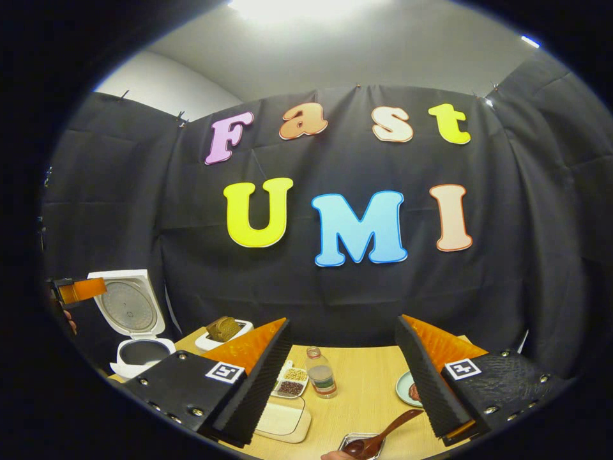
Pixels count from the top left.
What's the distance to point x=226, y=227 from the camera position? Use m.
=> Approximately 0.911 m.
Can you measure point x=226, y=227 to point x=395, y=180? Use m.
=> 0.774 m or so.
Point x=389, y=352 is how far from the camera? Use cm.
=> 55.7 cm or so.
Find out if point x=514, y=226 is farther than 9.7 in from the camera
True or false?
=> True
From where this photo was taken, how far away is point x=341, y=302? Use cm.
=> Estimated at 76.6 cm.
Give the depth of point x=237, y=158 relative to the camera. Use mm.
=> 942 mm, roughly.
